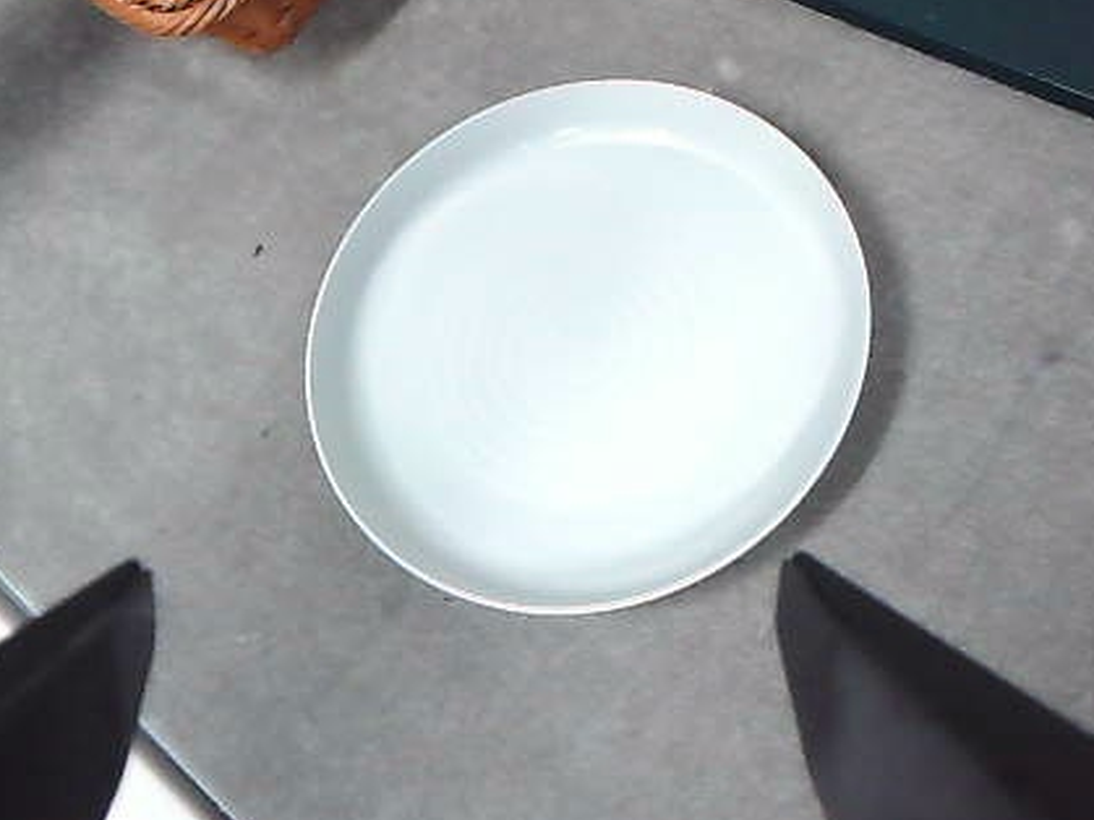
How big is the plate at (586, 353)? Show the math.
Physical span ≈ 18.4 cm
Opposite edges: (309, 347), (868, 347)
Apparent span = 868 - 309 = 559 px
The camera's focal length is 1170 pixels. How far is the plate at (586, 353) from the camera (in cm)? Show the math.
Depth = focal length × physical span / apparent span = 1170 × 18.4 / 559 = 38.5 cm
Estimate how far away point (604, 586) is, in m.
0.351
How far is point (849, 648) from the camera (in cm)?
10.1
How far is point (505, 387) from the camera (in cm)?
39.3
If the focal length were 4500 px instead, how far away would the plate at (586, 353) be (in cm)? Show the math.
Depth = focal length × physical span / apparent span = 4500 × 18.4 / 559 = 148.1 cm
